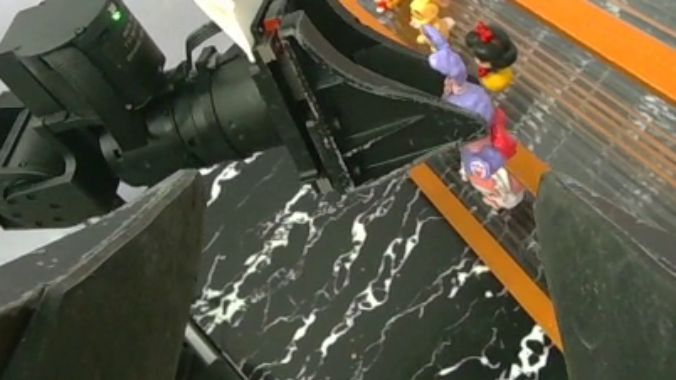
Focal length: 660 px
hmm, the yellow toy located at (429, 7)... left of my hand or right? right
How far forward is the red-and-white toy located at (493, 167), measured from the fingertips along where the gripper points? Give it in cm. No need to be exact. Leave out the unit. 13
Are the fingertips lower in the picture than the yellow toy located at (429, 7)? yes
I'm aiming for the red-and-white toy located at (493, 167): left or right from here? right
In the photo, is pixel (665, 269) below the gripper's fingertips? yes
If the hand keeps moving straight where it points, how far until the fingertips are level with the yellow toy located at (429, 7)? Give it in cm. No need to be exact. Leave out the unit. 33
